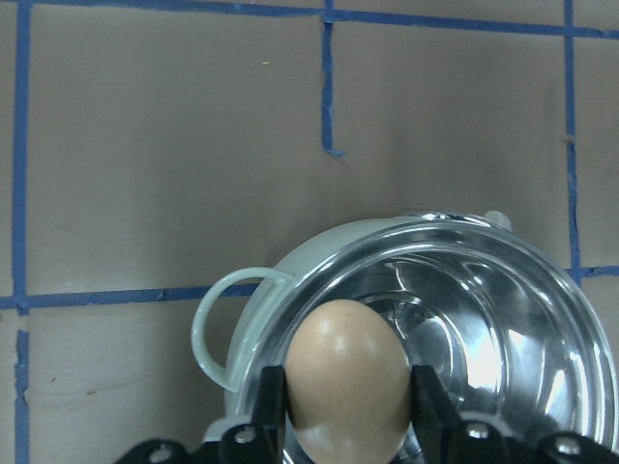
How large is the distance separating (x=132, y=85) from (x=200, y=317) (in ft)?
0.634

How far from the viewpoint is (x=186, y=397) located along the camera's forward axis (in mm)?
350

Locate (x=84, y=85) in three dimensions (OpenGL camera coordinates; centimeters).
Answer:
(-17.8, 11.3, -34.7)

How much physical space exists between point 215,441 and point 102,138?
0.988 ft

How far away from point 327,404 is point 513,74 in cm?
38.2

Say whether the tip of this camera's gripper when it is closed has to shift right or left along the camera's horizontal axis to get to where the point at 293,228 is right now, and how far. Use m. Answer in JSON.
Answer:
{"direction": "left", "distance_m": 0.029}

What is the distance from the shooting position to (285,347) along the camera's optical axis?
23.6cm

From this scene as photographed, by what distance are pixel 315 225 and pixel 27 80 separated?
0.247 metres

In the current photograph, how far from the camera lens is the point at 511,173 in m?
0.406

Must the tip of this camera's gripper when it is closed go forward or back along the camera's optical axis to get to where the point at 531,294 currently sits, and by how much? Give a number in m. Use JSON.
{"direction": "forward", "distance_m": 0.118}

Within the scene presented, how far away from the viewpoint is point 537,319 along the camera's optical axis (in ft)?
0.940

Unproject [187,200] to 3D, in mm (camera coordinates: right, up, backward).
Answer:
(-101, 24, -357)

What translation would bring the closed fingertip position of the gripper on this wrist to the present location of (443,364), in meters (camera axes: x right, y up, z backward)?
(0.087, -0.044, -0.181)

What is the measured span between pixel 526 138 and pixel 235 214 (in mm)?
272

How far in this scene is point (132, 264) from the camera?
34.7 centimetres

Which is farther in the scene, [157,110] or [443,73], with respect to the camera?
[443,73]

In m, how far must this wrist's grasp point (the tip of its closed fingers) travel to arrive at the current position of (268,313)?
0.095

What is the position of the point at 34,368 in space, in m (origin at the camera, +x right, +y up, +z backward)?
(-0.209, -0.103, -0.333)

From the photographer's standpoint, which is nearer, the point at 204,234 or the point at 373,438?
the point at 373,438

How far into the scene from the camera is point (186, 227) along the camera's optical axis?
1.166 ft

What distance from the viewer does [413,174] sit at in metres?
0.390

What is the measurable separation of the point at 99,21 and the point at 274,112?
15.3 centimetres

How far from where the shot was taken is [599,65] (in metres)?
0.427

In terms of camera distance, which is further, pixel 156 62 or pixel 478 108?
pixel 478 108

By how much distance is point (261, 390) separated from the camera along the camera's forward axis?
13.9cm

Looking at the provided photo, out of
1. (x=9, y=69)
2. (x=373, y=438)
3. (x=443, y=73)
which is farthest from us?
(x=443, y=73)

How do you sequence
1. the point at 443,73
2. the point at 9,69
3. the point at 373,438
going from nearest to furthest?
the point at 373,438 < the point at 9,69 < the point at 443,73
